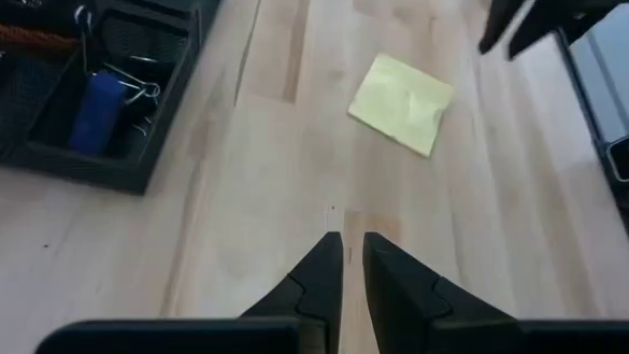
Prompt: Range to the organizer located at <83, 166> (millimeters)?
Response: 179 mm

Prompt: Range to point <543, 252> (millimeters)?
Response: 276 mm

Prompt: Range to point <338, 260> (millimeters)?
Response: 83 mm

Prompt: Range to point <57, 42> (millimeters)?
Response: 203 mm

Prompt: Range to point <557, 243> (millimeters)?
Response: 285 mm

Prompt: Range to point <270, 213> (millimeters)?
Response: 229 mm

